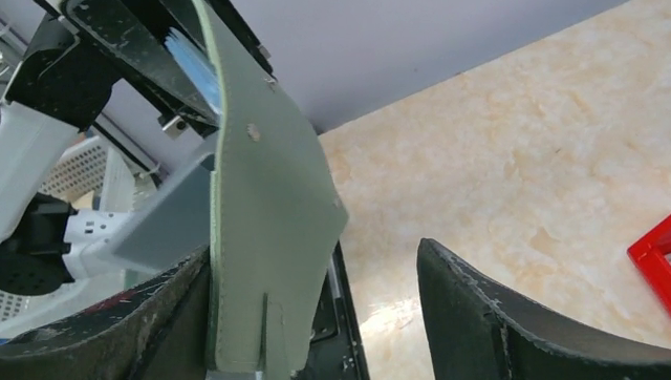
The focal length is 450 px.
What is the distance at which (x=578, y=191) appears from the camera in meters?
0.551

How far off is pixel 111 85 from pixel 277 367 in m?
0.267

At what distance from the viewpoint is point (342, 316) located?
577mm

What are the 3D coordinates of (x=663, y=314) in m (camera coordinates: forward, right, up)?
(0.448, 0.326, -0.124)

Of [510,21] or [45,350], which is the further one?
[510,21]

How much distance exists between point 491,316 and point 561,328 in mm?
12

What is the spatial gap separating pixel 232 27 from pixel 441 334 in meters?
0.188

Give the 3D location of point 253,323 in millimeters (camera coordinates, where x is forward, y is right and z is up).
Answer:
(139, -25, -41)

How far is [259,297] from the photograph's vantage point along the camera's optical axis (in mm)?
145

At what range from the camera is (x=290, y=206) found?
18.0 cm

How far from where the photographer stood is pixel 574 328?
3.14 inches

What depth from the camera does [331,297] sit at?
595 millimetres

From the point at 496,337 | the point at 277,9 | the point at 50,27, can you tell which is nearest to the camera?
the point at 496,337

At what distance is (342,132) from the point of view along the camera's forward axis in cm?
76.5

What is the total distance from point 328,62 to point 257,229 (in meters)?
0.640

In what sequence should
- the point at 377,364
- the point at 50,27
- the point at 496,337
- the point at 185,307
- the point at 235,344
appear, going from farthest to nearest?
the point at 377,364 → the point at 50,27 → the point at 235,344 → the point at 185,307 → the point at 496,337

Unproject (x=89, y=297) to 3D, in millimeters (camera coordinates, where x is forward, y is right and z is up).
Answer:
(662, -361, -158)

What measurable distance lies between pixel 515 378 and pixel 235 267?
8.5 centimetres

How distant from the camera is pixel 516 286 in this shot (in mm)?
518

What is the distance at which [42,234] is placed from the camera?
0.452 m

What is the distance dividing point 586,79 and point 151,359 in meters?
0.701

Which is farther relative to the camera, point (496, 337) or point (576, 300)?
point (576, 300)

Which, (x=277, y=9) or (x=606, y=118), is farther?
(x=277, y=9)
